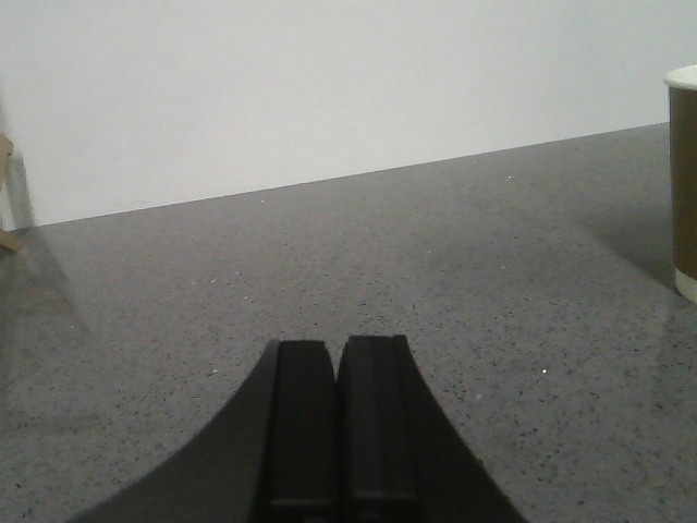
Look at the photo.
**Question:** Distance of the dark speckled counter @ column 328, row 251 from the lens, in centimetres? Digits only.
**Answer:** 47.9

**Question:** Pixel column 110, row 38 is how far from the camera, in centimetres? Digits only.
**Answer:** 62.4

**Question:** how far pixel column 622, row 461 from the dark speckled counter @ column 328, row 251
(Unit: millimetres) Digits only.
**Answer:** 296

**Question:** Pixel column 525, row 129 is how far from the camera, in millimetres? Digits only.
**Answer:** 695

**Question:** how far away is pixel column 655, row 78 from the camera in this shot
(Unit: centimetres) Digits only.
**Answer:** 68.0

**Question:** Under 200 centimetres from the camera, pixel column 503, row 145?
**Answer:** Yep

